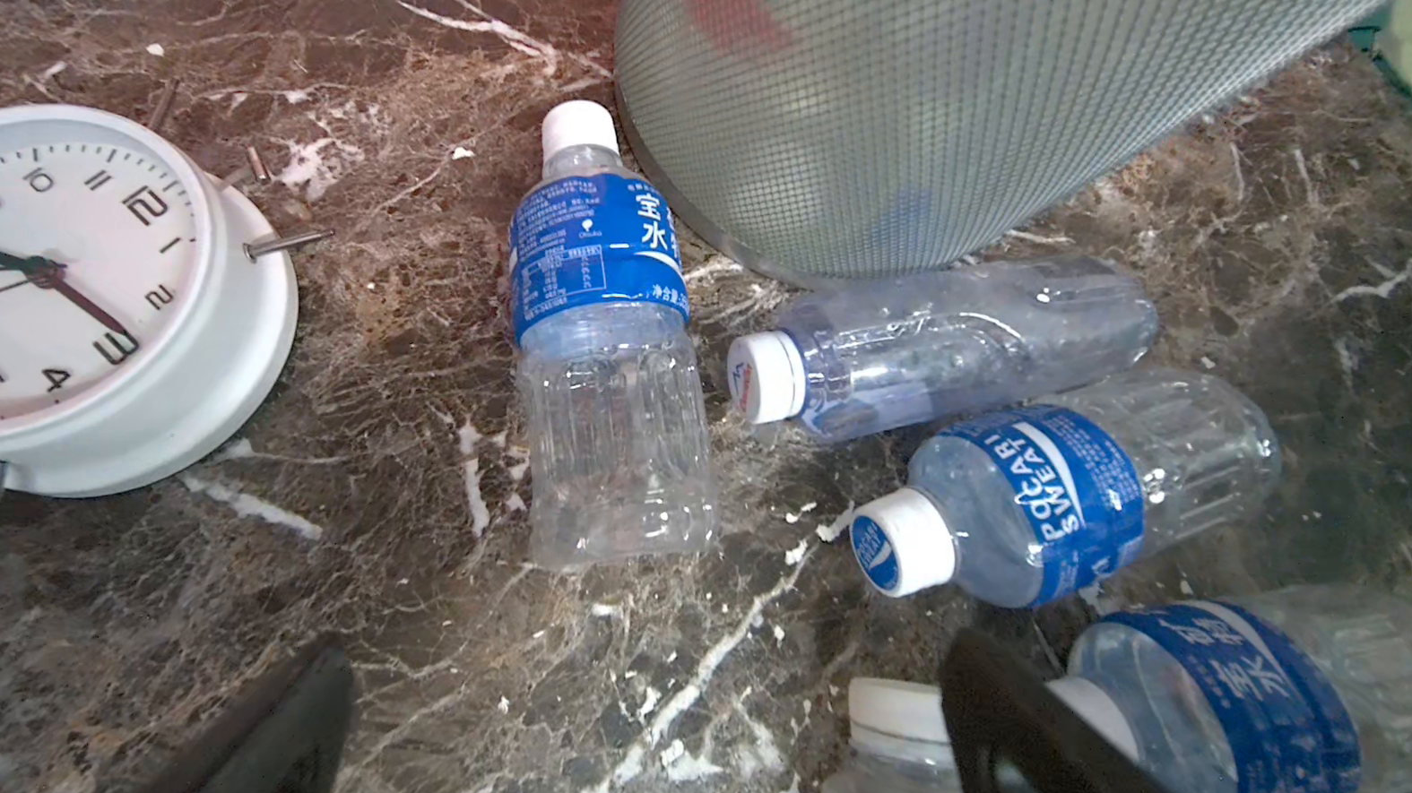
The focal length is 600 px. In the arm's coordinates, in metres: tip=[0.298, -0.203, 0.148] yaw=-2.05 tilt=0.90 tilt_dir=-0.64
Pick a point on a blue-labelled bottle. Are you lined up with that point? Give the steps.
Blue-labelled bottle: at (604, 357)
Going straight down, the gripper lands at: (561, 631)
Offset right in the image ≈ 0.005 m
Offset up in the image ≈ 0.076 m
Image right, in the arm's axes = (cos(yaw), sin(yaw)) = (cos(-2.05), sin(-2.05)) = (-0.461, -0.887)
Image up, in the arm's axes = (-sin(yaw), cos(yaw)) = (0.887, -0.461)
Move = offset right * image right + offset up * image up = 0.005 * (-0.461, -0.887) + 0.076 * (0.887, -0.461) = (0.065, -0.039) m
Goal = tip + move = (0.298, -0.203) + (0.065, -0.039) = (0.363, -0.242) m
Length of the move = sqrt(0.065^2 + (-0.039)^2) = 0.076 m
Lined up (within 0.02 m)? 0.076 >= 0.02, so no
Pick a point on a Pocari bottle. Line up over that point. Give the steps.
Pocari bottle: at (1037, 496)
Going straight down, the gripper lands at: (561, 631)
Offset right in the image ≈ 0.152 m
Offset up in the image ≈ 0.037 m
Image right, in the arm's axes = (cos(yaw), sin(yaw)) = (cos(-2.05), sin(-2.05)) = (-0.461, -0.887)
Image up, in the arm's axes = (-sin(yaw), cos(yaw)) = (0.887, -0.461)
Move = offset right * image right + offset up * image up = 0.152 * (-0.461, -0.887) + 0.037 * (0.887, -0.461) = (-0.037, -0.152) m
Goal = tip + move = (0.298, -0.203) + (-0.037, -0.152) = (0.261, -0.355) m
Length of the move = sqrt((-0.037)^2 + (-0.152)^2) = 0.156 m
Lined up before moving (within 0.02 m)? 0.156 >= 0.02, so no
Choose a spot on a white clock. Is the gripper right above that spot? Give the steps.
White clock: at (33, 284)
Going straight down, the gripper lands at: (561, 631)
Offset right in the image ≈ -0.167 m
Offset up in the image ≈ 0.092 m
Image right, in the arm's axes = (cos(yaw), sin(yaw)) = (cos(-2.05), sin(-2.05)) = (-0.461, -0.887)
Image up, in the arm's axes = (-sin(yaw), cos(yaw)) = (0.887, -0.461)
Move = offset right * image right + offset up * image up = -0.167 * (-0.461, -0.887) + 0.092 * (0.887, -0.461) = (0.159, 0.106) m
Goal = tip + move = (0.298, -0.203) + (0.159, 0.106) = (0.457, -0.097) m
Length of the move = sqrt(0.159^2 + 0.106^2) = 0.191 m
Lined up (within 0.02 m)? 0.191 >= 0.02, so no
